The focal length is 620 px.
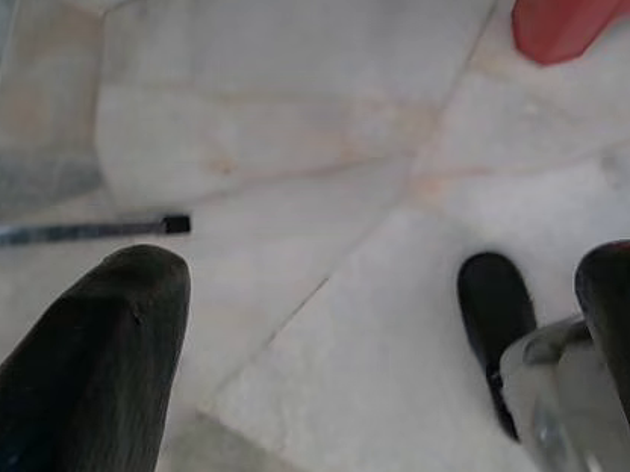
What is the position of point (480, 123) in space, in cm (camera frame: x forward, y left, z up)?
(61.3, -16.8, 11.4)

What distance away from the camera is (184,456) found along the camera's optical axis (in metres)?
0.69

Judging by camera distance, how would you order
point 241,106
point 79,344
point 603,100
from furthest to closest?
point 241,106 → point 603,100 → point 79,344

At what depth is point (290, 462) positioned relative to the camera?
66.1cm

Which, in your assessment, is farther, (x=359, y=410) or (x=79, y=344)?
(x=359, y=410)

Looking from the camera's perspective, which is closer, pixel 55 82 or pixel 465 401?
pixel 465 401

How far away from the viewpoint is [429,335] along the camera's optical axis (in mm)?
627

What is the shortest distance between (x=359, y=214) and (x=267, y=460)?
0.28 m

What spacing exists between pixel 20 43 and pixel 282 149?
0.33m

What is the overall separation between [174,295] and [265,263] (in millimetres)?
566

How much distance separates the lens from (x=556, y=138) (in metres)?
0.60

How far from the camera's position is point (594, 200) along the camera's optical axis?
596 mm

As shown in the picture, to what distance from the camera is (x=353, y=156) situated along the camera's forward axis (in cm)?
64.0

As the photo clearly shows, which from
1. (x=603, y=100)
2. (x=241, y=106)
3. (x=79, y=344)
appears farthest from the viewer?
(x=241, y=106)

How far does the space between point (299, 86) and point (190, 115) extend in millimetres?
124

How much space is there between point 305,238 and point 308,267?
0.03 m

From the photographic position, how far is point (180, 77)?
0.68 meters

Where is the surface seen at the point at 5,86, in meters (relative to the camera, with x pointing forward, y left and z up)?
(0.724, 0.355, 0.172)

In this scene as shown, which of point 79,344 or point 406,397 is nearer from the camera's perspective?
point 79,344

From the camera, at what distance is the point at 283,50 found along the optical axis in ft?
2.14

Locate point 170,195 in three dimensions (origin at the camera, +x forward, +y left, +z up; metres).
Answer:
(0.683, 0.157, 0.044)

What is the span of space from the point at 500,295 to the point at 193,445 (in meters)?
0.37

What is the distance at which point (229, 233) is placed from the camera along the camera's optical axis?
67.0 centimetres
